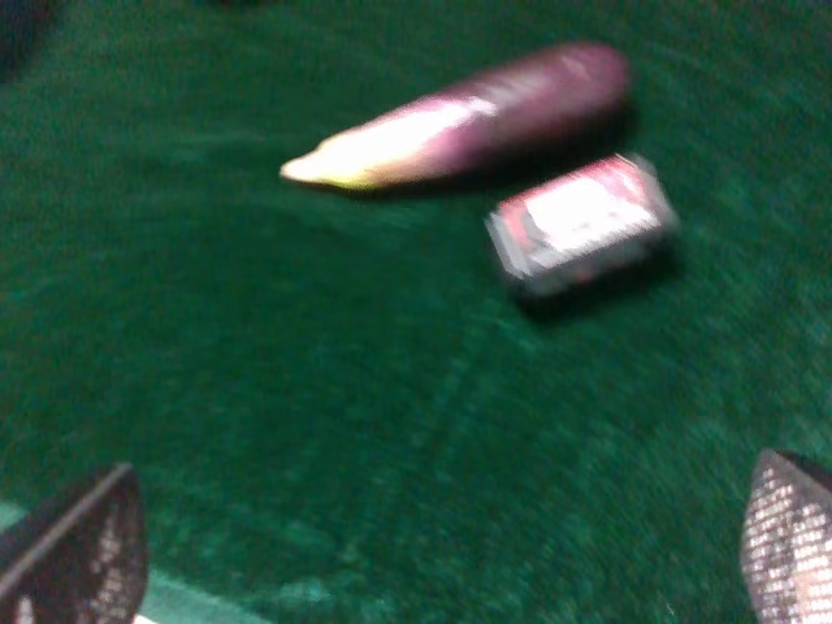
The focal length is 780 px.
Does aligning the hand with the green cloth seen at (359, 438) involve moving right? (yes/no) No
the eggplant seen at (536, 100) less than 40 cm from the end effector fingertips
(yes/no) Yes
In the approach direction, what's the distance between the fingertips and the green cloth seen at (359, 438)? Still 0.243 m.
